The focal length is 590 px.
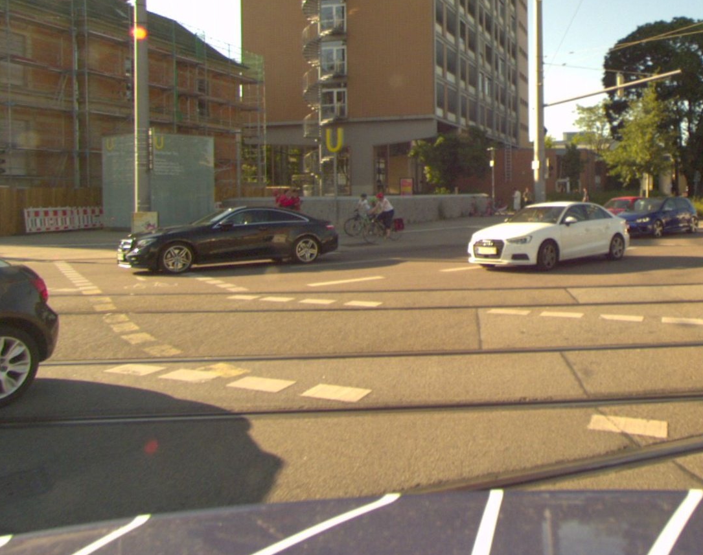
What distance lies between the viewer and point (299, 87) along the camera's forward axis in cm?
5196

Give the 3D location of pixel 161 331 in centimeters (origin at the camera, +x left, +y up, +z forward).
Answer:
(217, -61, 818)

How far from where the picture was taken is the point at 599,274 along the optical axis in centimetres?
1166

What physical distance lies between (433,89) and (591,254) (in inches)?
1471

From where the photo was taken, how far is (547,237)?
37.8 ft

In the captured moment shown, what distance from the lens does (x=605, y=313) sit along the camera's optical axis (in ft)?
24.9

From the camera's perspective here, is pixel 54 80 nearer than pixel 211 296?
No

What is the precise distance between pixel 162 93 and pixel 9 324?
117 ft

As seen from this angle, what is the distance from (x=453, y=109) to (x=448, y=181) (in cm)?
908

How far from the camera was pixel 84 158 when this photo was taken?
34.5 metres

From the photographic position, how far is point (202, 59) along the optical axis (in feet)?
127

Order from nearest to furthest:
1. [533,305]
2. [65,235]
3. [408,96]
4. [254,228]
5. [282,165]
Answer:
1. [533,305]
2. [254,228]
3. [65,235]
4. [408,96]
5. [282,165]

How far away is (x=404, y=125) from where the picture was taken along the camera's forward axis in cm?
4827

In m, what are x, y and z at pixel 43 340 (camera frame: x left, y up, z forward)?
(2.22, -0.43, 5.31)

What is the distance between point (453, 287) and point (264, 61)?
39364mm

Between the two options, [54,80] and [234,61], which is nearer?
[54,80]

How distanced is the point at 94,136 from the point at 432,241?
69.8ft

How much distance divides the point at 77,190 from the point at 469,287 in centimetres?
2447

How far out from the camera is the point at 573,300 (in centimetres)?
860

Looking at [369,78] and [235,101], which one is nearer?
[235,101]

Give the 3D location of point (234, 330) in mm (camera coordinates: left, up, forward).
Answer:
(1312, -611, 8027)

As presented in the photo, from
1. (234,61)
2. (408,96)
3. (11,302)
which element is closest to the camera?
(11,302)

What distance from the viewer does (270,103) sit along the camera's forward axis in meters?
53.4
